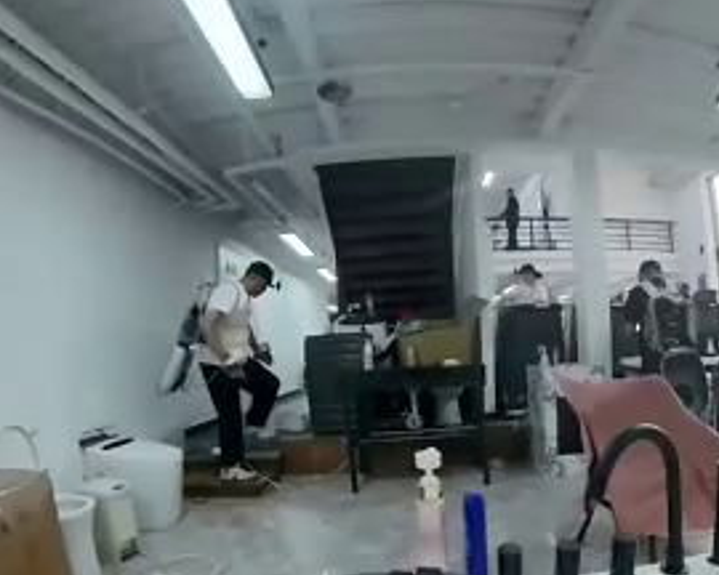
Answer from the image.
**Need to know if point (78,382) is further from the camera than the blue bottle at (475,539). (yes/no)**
yes

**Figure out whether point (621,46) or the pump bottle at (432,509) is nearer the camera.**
pump bottle at (432,509)

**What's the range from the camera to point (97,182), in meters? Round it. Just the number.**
2.96

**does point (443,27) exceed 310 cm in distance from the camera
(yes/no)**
no

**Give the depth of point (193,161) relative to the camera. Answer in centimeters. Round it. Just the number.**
348

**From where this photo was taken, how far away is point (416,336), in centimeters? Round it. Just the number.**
317

